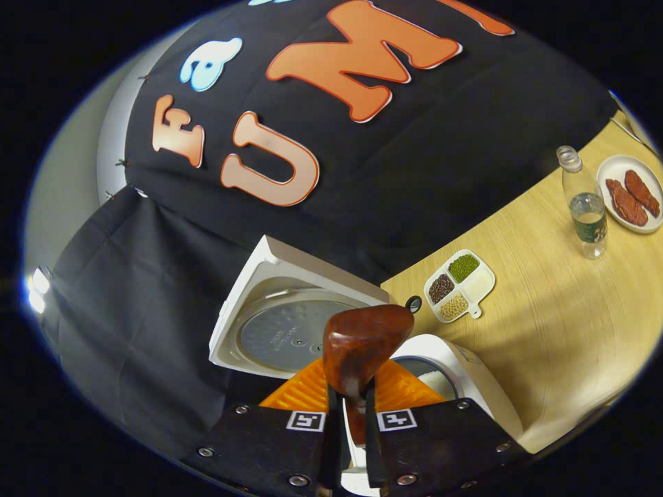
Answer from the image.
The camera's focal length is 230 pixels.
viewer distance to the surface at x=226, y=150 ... 54.6 centimeters.
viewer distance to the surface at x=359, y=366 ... 8.0 centimeters.
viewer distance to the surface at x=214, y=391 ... 57.5 centimeters.
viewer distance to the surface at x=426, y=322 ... 47.8 centimeters.
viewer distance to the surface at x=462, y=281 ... 43.4 centimeters.
